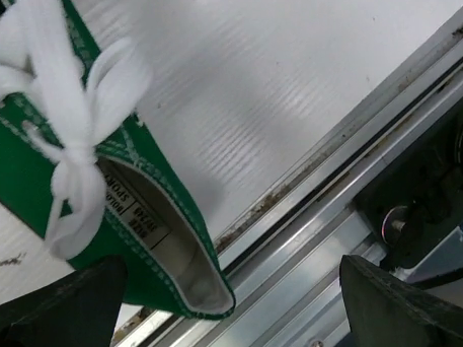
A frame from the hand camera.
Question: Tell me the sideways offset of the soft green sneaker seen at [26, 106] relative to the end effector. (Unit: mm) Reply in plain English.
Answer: The lateral move that lines the hand up with the soft green sneaker seen at [26, 106] is 65 mm left.

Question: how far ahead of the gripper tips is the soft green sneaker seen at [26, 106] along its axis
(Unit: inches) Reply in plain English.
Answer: Depth-wise, along the approach, the soft green sneaker seen at [26, 106] lies in front of the fingers by 1 in.

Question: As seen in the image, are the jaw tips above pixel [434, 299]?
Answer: Yes.

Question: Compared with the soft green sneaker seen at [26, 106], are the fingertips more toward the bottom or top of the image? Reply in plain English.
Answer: The fingertips are nearer the bottom of the image than the soft green sneaker seen at [26, 106].

